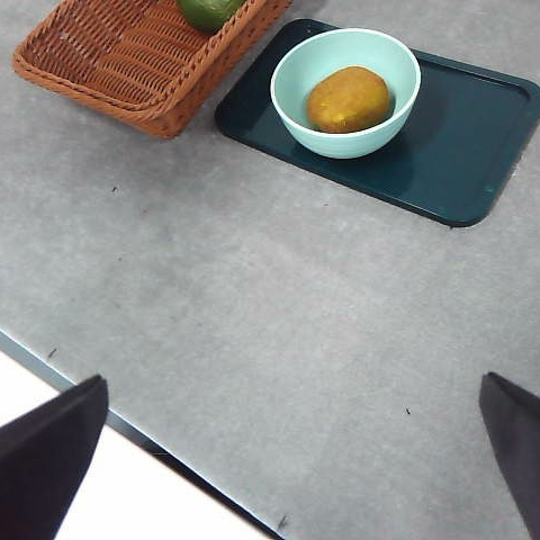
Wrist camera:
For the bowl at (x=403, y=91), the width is 0.119 m.
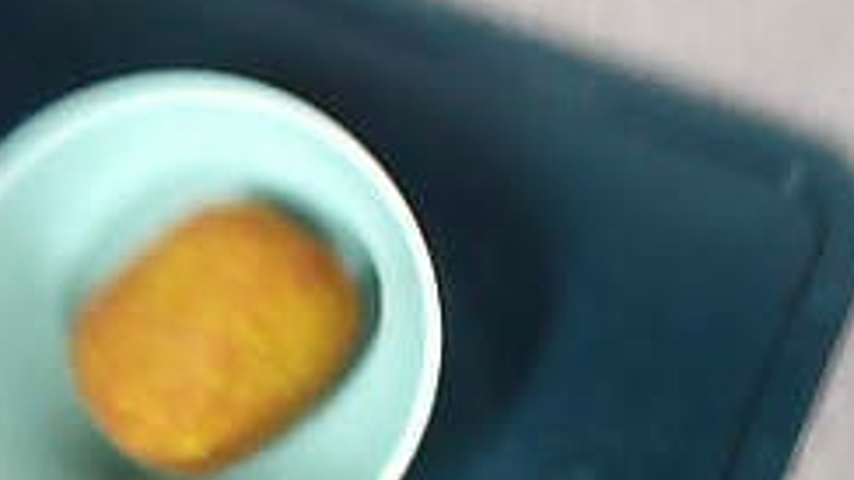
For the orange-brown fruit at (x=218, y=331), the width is 0.070 m.
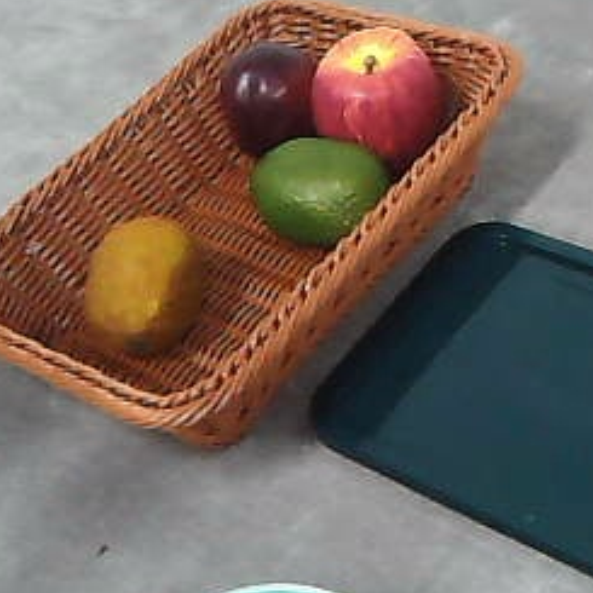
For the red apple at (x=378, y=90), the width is 0.068 m.
